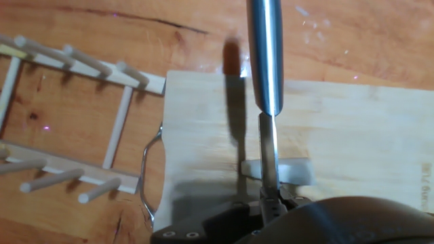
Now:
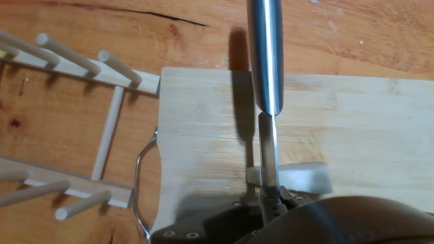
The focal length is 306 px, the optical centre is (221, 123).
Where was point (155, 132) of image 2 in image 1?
[160, 127]
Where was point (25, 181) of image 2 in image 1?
[43, 168]
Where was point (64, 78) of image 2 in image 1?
[77, 77]
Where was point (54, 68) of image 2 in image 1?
[70, 69]
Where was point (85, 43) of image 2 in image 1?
[98, 46]
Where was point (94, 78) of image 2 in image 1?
[106, 78]
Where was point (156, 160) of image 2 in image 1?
[160, 152]
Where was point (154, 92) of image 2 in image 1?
[160, 92]
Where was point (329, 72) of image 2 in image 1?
[317, 78]
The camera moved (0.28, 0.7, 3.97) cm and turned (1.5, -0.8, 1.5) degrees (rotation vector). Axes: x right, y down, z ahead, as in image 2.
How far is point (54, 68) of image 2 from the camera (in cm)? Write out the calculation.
In image 1: (70, 69)
Lens distortion: small
Corrected for the turn = (70, 69) rotated by (-1.5, 0.8, -1.5) degrees = (75, 81)
Shift in x = 75 − 54 = 21 px
Pixels from centre = 75 − 221 = -146 px
Depth = (focal length × move right − pixels from centre × move ahead) / shift = (306 × 0.28 − (-146) × 3.97) / 21 = (85.68 − (-579.62)) / 21 = 665.3 / 21 = 31.7 cm
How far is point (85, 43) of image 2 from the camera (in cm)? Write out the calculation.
In image 1: (98, 46)
Lens distortion: small
Corrected for the turn = (98, 46) rotated by (-1.5, 0.8, -1.5) degrees = (102, 58)
Shift in x = 102 − 85 = 17 px
Pixels from centre = 102 − 221 = -119 px
Depth = (focal length × move right − pixels from centre × move ahead) / shift = (306 × 0.28 − (-119) × 3.97) / 17 = (85.68 − (-472.43)) / 17 = 558.11 / 17 = 32.8 cm
